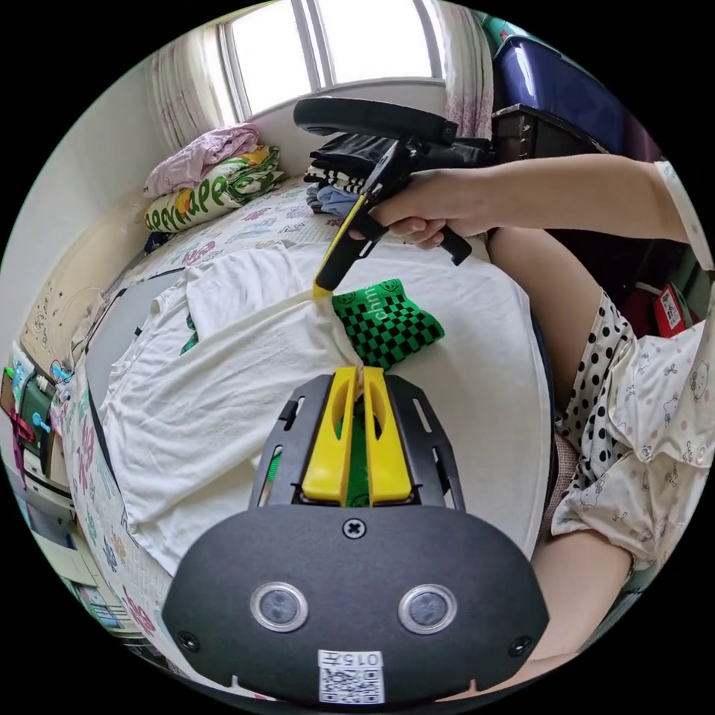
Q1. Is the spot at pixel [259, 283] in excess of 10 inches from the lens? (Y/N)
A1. Y

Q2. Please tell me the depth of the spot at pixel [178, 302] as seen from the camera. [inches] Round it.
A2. 18 inches

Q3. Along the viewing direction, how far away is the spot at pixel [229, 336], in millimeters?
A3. 332 millimeters

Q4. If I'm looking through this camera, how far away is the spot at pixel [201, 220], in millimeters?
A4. 1089 millimeters

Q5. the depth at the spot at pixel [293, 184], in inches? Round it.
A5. 47 inches

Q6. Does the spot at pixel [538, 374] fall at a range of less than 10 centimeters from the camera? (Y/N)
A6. N

